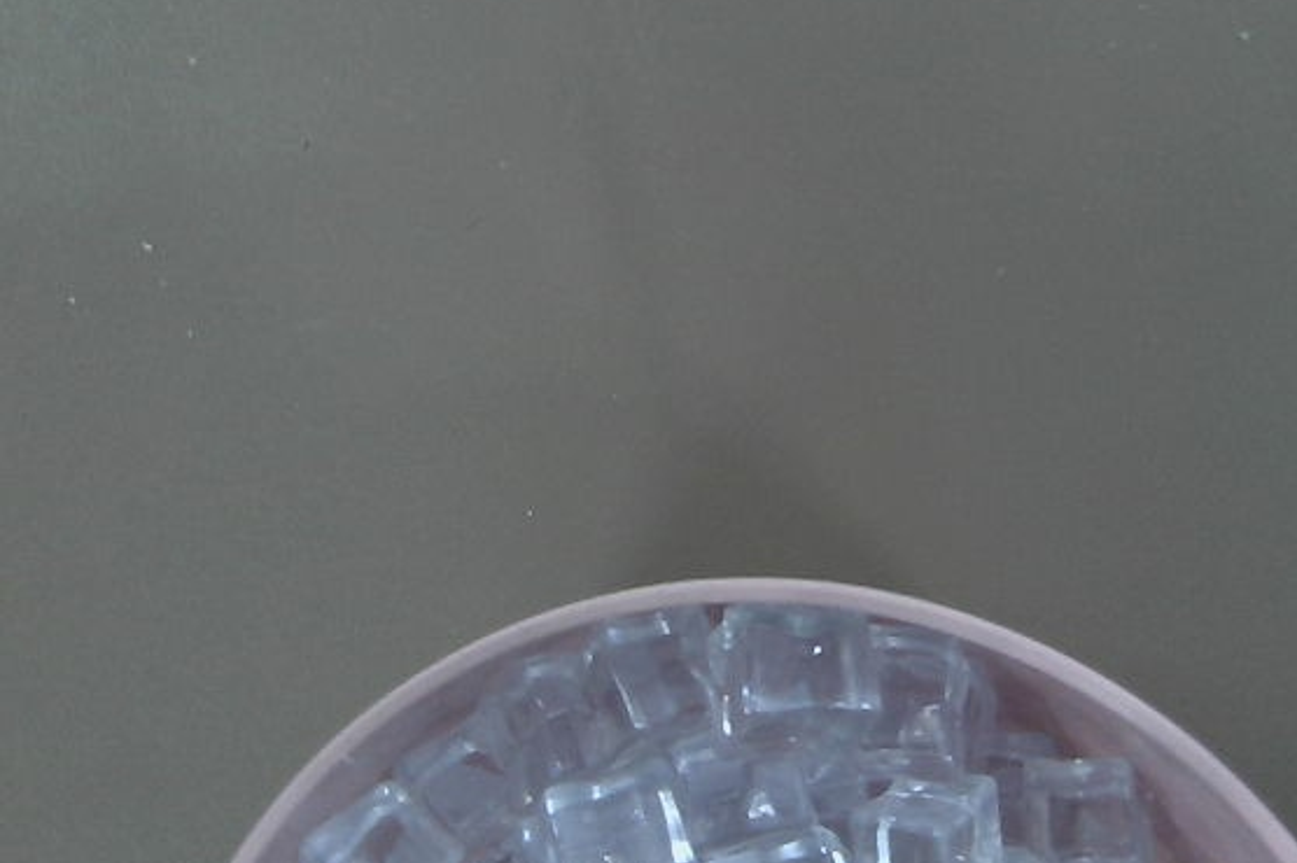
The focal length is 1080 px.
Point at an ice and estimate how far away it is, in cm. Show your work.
Location: (381, 859)
Opposite edges: (302, 850), (460, 850)
Size in pixels = 460 - 302 = 158 px
Real size ≈ 2.6 cm
Depth = focal length · real size / size in pixels = 1080 · 2.6 / 158 = 17.8 cm
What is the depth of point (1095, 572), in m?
0.256
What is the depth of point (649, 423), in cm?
26.6
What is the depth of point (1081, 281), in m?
0.257
